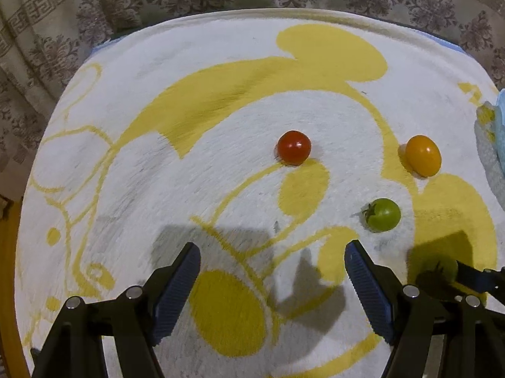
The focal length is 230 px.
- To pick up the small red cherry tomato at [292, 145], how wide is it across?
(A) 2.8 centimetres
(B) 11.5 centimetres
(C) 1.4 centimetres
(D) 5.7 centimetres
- A
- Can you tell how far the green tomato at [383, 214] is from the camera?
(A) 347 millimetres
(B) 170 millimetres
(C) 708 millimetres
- B
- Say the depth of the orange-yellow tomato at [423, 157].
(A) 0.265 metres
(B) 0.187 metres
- B
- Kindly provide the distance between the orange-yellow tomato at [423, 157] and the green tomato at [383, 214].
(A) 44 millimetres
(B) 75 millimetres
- B
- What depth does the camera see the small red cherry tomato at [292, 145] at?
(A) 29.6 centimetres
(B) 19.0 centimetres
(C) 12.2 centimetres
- B
